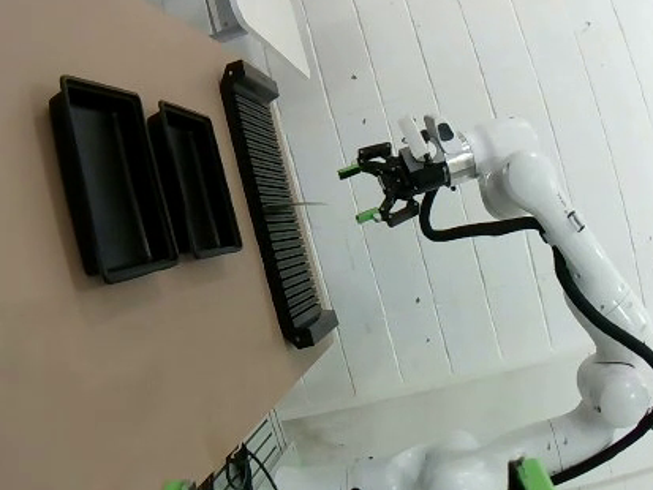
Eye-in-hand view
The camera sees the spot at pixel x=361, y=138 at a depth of 6.9 ft.
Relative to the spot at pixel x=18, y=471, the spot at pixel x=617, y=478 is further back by 5.0 ft.
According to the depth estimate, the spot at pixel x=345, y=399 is 7.0 ft from the camera.
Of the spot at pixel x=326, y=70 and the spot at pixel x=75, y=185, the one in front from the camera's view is the spot at pixel x=75, y=185.
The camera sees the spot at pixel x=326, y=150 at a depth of 7.0 ft.
